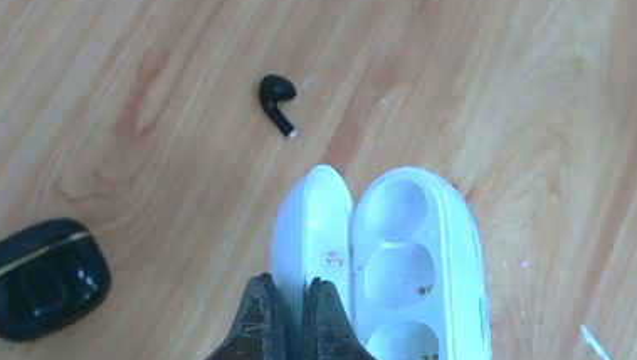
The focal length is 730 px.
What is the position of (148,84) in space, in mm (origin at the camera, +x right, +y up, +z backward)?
(-83, 46, -354)

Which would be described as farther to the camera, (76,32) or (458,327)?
(76,32)

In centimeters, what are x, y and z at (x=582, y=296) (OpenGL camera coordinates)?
(12.9, -5.7, -35.6)

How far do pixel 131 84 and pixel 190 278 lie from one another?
100 millimetres

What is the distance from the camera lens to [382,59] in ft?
1.25

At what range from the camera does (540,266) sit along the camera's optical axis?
35.8cm

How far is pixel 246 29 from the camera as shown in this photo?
374 mm

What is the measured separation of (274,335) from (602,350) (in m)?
0.28

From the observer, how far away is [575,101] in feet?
1.29

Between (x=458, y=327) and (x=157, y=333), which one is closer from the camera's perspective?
(x=458, y=327)

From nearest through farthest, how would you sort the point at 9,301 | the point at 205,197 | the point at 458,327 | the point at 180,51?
the point at 458,327, the point at 9,301, the point at 205,197, the point at 180,51

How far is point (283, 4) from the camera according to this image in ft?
1.25

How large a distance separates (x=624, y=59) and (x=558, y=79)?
0.143 ft

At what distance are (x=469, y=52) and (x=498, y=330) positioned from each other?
0.482 feet

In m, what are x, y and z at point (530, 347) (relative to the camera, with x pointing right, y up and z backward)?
(0.100, -0.079, -0.343)

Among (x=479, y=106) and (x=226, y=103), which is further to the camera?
(x=479, y=106)

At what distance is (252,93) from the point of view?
362 millimetres

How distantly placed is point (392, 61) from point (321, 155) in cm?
6.6

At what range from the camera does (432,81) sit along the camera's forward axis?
1.254 feet

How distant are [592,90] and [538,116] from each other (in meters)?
0.04

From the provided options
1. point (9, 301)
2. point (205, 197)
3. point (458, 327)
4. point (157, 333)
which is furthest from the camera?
point (205, 197)

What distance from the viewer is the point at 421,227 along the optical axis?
0.509ft

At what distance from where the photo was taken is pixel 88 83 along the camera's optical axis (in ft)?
1.15
